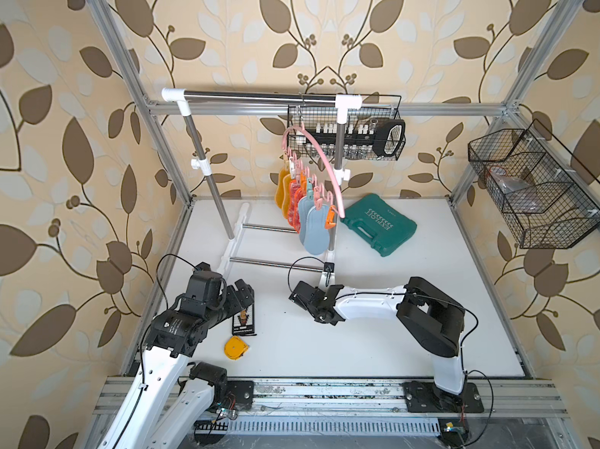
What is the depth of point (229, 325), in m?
0.873
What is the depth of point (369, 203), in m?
1.162
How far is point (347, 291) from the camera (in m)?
0.649
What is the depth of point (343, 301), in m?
0.629
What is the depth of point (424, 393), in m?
0.750
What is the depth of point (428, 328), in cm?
48.4
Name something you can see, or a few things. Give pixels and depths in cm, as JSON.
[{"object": "yellow tape measure", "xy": [234, 348], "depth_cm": 82.4}]
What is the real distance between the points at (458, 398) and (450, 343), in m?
0.254
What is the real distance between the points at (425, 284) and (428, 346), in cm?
10.9
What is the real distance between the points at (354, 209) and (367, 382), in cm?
61.3
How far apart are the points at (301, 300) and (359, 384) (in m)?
0.302
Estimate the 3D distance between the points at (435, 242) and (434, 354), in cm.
64.1
